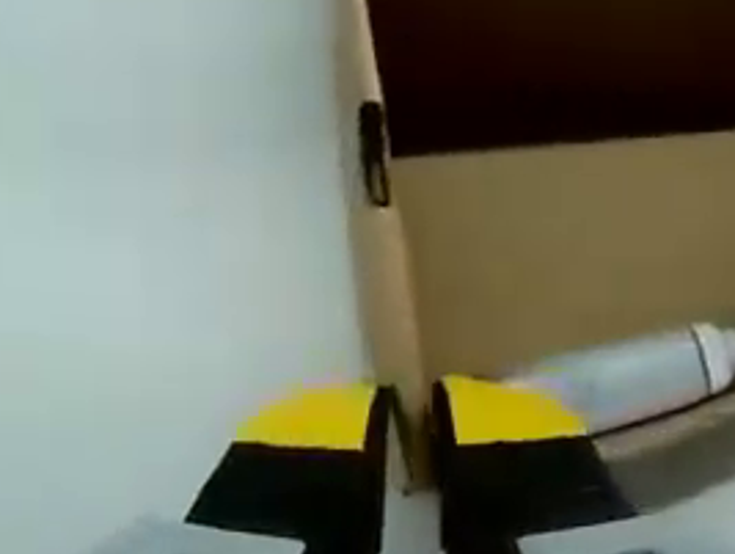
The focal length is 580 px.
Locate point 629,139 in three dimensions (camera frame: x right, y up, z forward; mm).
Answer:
(118, 58, 238)

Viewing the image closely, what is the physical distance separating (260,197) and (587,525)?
18.0cm

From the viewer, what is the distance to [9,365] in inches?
7.55

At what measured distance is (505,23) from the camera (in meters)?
0.191

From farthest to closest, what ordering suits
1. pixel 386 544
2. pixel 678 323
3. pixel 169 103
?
pixel 169 103
pixel 678 323
pixel 386 544

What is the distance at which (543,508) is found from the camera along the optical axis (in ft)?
0.247

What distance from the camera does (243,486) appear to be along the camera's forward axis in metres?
0.084

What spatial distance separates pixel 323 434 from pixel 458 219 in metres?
0.138

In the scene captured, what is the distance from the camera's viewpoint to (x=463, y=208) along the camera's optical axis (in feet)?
0.727

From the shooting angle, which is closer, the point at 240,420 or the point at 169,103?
the point at 240,420

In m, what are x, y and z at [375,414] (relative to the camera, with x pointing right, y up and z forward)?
(0.001, -0.026, 0.105)

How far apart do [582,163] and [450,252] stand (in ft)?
0.240

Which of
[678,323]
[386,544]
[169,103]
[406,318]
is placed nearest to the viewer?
[406,318]

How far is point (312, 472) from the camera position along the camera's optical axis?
3.49 inches

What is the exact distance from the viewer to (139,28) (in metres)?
0.247

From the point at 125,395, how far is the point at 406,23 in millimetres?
166

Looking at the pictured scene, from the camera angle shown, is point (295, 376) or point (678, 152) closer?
point (295, 376)

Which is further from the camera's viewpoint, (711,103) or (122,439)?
(711,103)

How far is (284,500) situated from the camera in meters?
0.082

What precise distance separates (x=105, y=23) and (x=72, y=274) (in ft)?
0.426

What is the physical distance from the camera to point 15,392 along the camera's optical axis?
18.9 cm

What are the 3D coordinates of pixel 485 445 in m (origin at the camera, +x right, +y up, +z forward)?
(0.018, -0.028, 0.091)

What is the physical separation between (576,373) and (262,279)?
0.113 m
